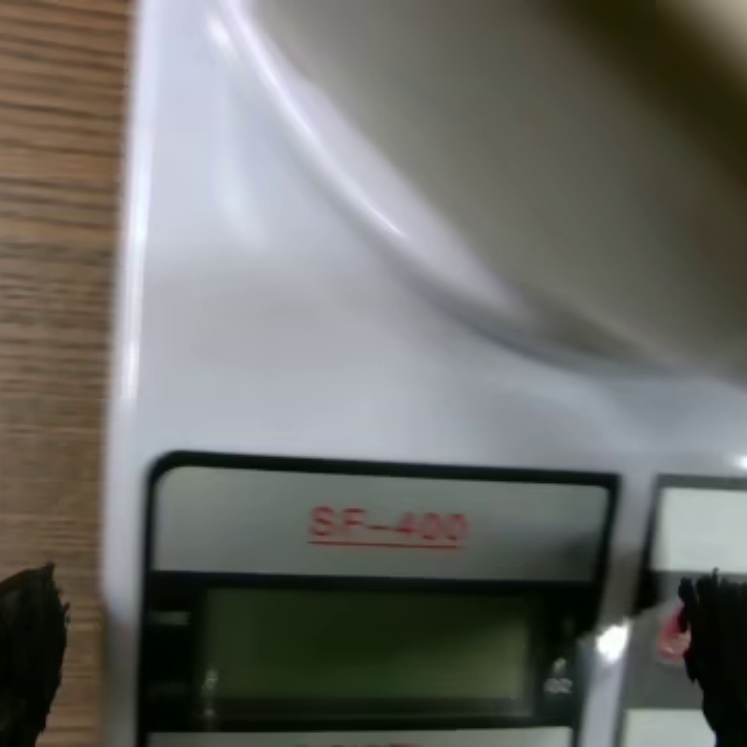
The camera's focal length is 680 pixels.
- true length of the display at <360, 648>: 4.8 cm
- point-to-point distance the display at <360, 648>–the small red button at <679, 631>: 5.0 cm
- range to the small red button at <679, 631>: 10.5 cm
